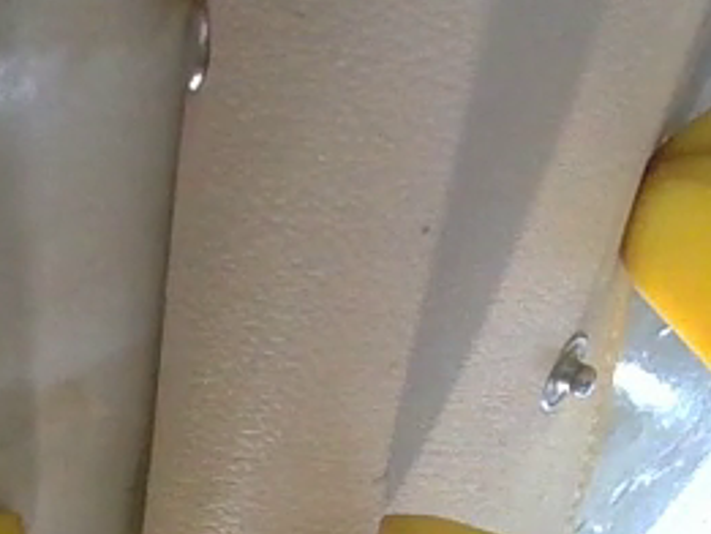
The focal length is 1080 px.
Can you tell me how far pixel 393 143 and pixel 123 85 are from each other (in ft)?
0.067

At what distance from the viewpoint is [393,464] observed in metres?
0.098

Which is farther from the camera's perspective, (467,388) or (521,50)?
(467,388)

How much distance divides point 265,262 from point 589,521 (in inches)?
5.93

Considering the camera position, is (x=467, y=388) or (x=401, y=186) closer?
(x=401, y=186)

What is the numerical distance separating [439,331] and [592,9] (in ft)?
0.096

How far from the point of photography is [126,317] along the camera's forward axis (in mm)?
90

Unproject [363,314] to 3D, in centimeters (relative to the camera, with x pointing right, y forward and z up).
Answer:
(0.0, 8.6, -0.4)

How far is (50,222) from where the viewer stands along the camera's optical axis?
7.9 cm

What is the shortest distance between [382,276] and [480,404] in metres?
0.028

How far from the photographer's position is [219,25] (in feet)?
0.251

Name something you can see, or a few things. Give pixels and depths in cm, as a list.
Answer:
- holder [399, 194]: 8.1 cm
- snap stud [570, 371]: 12.6 cm

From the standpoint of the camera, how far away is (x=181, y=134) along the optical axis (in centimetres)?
8.6

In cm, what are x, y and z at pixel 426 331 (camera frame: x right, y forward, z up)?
(0.6, 9.2, -0.5)

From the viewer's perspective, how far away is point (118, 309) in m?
0.089

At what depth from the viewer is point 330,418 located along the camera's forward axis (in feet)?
0.295

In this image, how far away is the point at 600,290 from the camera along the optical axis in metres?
0.125
